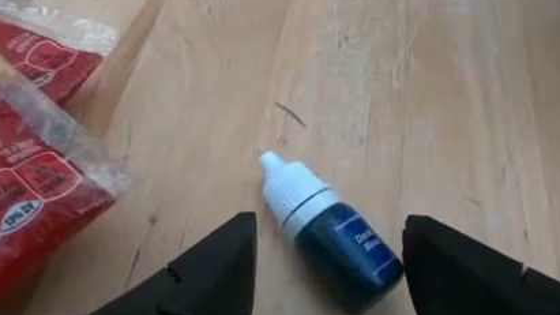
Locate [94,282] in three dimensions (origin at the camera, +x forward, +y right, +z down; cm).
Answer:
(11.3, -4.7, 3.2)

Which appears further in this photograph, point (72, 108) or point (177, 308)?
point (72, 108)

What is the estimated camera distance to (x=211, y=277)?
0.071 metres

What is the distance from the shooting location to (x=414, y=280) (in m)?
0.097

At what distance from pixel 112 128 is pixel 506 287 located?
114 mm

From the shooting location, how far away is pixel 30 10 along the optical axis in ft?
0.495

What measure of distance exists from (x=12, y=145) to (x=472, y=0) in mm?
167

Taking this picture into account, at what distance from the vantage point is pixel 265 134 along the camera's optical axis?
138 mm

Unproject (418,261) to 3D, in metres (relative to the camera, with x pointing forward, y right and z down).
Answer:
(0.093, 0.030, 0.022)

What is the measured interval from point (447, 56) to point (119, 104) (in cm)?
11.5

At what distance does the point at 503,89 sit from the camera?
0.499 ft

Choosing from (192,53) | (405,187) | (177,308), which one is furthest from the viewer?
(192,53)

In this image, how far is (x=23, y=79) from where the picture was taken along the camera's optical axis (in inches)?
4.59

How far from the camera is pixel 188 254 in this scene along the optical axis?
80mm

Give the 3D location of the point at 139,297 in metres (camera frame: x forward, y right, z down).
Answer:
(0.064, -0.020, 0.020)

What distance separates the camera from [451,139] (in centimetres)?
14.1

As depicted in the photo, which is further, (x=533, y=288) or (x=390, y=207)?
(x=390, y=207)

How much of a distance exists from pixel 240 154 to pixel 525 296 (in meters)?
0.087

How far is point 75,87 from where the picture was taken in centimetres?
13.0

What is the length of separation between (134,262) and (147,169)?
0.027m

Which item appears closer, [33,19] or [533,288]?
[533,288]

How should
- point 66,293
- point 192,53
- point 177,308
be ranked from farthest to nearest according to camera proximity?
point 192,53, point 66,293, point 177,308
